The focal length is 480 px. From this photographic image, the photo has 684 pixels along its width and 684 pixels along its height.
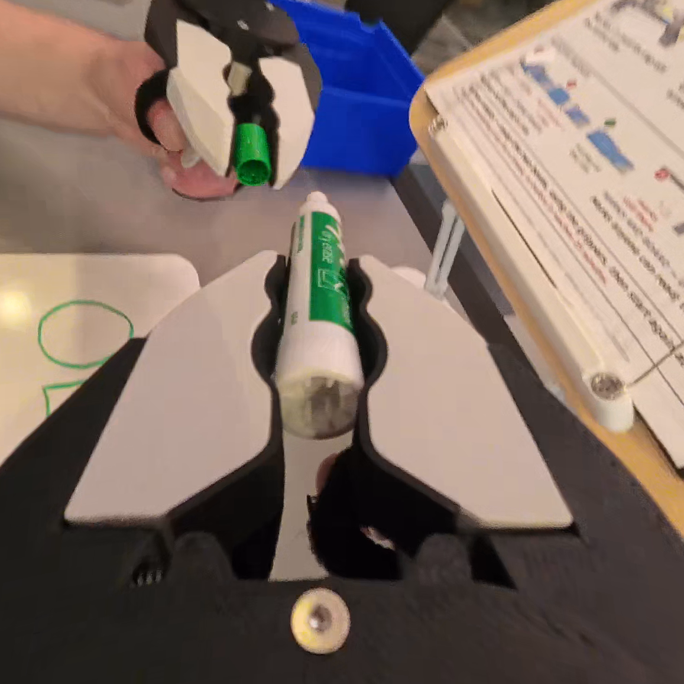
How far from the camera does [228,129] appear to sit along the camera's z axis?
194 millimetres

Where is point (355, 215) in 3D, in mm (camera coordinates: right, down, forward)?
(14, -144, 513)

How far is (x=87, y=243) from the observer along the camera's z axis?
0.359 m

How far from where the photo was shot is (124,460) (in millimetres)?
71

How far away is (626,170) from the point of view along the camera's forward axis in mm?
264

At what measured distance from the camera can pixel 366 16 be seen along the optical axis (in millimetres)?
1274

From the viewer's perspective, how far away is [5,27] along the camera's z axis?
289 mm

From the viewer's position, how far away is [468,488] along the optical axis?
0.071 metres

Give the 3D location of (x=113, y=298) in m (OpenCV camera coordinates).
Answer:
(-0.169, -0.035, 0.343)

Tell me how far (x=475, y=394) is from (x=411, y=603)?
0.039 meters

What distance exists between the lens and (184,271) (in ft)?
1.251

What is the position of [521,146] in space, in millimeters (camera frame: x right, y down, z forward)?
(113, -126, 292)

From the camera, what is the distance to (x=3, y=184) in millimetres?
357
